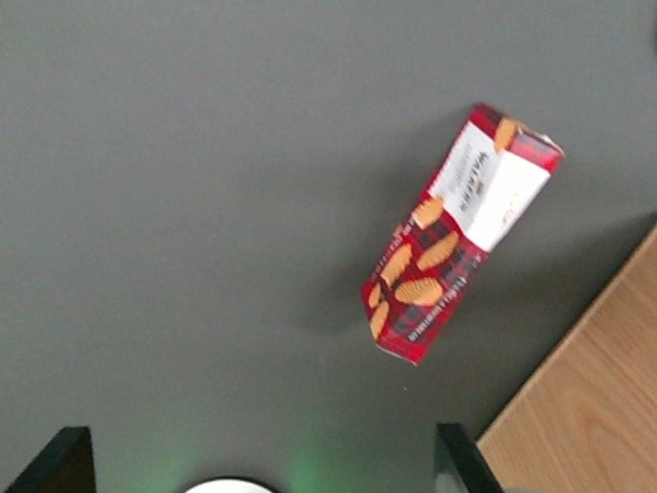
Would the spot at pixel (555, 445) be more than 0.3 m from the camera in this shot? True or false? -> true
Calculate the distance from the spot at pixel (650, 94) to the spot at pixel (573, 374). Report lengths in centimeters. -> about 26.9 cm
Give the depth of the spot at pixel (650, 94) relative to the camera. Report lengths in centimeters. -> about 52.2 cm
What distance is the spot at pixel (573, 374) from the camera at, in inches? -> about 22.8 in
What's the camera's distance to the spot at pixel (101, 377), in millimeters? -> about 606 mm
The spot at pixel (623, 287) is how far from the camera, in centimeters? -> about 57.6 cm
